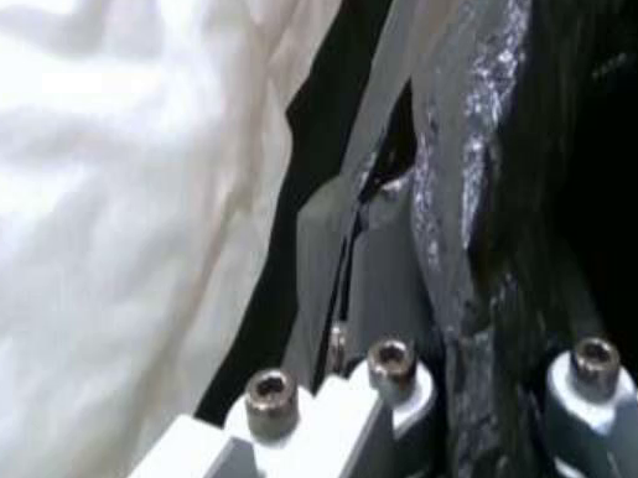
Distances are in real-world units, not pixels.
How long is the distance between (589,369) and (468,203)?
0.028 meters

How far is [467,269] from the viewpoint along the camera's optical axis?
9.7 cm

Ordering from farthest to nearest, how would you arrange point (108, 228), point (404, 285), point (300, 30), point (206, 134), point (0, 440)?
point (300, 30) → point (206, 134) → point (108, 228) → point (0, 440) → point (404, 285)

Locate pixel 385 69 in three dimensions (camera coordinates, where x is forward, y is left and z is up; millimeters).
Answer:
(735, -84, 156)

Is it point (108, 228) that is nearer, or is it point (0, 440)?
point (0, 440)

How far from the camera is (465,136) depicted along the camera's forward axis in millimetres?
105

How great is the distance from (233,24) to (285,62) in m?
0.083

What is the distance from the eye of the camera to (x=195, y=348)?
15.08 inches

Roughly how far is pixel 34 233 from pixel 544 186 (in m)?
0.274

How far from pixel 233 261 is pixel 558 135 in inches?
12.53

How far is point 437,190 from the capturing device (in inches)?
4.30

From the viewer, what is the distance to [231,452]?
8.7 cm

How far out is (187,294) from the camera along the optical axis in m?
0.376

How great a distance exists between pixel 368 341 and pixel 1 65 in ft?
0.926

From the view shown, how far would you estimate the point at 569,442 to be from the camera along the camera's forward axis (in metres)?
0.092

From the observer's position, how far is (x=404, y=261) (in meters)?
0.119

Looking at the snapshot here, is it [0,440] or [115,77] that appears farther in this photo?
[115,77]

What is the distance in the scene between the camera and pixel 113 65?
1.192 feet

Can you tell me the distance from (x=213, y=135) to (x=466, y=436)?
1.081 feet

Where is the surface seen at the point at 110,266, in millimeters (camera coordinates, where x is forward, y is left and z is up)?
(339, 110, -11)

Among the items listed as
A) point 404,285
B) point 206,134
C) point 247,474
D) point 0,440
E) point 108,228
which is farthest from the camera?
point 206,134

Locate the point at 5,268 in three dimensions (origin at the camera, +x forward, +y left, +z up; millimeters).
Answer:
(302, 145, -10)

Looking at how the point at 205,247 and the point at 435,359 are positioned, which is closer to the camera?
the point at 435,359
